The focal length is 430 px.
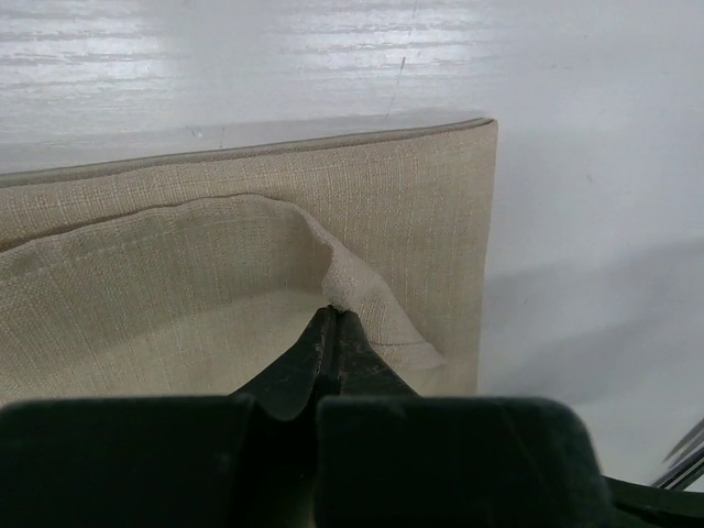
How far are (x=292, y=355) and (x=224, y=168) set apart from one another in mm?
77

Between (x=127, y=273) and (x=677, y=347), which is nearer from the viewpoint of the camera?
(x=127, y=273)

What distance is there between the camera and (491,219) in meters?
0.192

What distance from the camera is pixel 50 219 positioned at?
134 mm

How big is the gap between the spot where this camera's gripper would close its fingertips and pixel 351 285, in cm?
1.2

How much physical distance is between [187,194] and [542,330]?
192mm

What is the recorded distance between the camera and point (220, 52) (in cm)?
13.5

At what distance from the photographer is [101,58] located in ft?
0.417

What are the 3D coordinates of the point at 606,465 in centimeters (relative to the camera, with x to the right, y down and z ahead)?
(19.0, 14.8, 32.2)

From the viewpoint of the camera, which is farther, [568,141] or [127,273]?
[568,141]

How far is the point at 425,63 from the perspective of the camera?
0.154 m

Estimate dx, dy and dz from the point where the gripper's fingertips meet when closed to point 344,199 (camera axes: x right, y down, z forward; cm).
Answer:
(0.2, -4.3, 1.3)

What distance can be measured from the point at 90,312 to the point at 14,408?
134 millimetres

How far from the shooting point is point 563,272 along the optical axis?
219mm

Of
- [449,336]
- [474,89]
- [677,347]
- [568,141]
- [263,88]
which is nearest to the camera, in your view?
[263,88]

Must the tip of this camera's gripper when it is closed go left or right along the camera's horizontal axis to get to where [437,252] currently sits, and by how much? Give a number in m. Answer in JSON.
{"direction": "right", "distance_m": 0.041}

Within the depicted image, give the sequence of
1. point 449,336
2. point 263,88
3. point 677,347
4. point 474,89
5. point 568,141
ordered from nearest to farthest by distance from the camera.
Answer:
point 263,88 < point 474,89 < point 568,141 < point 449,336 < point 677,347

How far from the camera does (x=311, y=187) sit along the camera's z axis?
156 mm

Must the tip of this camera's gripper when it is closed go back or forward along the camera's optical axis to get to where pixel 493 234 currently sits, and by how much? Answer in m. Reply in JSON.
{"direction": "forward", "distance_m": 0.047}

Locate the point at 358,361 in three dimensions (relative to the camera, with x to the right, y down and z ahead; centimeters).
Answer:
(0.1, 2.0, 9.4)

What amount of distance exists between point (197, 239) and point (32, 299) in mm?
56

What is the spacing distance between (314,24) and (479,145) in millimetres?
77

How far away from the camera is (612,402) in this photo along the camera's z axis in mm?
285

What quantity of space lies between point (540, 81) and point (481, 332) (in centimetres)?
11.9

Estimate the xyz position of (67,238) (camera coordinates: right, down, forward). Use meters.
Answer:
(-0.092, -0.010, 0.137)

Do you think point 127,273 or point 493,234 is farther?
point 493,234

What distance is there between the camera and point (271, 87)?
0.144m
